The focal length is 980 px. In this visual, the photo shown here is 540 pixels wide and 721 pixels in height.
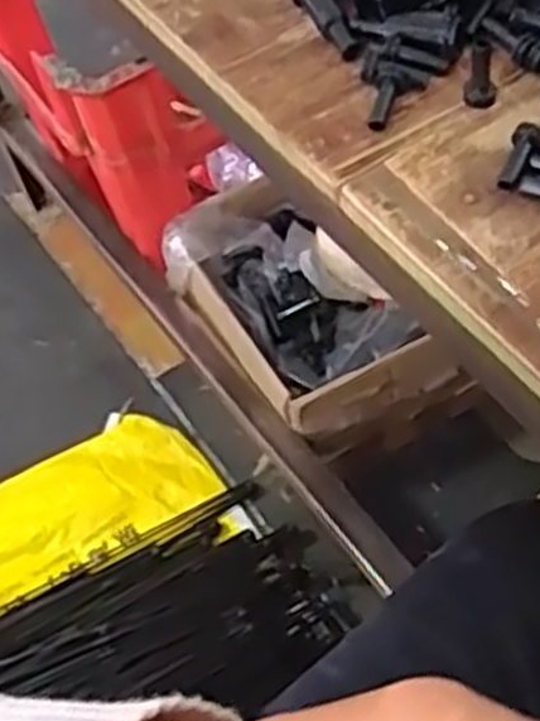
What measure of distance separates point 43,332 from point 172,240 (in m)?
0.325

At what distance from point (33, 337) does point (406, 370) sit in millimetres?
563

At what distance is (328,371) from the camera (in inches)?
42.91

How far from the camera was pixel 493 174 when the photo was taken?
0.496 meters

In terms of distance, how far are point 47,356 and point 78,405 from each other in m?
0.095

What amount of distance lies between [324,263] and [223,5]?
0.569 m

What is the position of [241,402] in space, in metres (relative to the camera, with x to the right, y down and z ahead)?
(-0.030, 0.047, 1.144)

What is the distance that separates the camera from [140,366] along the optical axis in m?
1.329

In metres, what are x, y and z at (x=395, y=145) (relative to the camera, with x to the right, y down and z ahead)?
(0.067, -0.114, 0.515)

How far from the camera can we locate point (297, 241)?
1.182m

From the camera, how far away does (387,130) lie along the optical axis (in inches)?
20.44

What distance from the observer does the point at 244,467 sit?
4.010 feet

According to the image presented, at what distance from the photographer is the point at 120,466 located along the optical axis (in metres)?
1.248

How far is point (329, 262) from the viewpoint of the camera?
1.147 m

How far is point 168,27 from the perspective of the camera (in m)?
0.597

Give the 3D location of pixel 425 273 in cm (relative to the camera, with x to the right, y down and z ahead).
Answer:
(7.6, -4.3, 47.2)
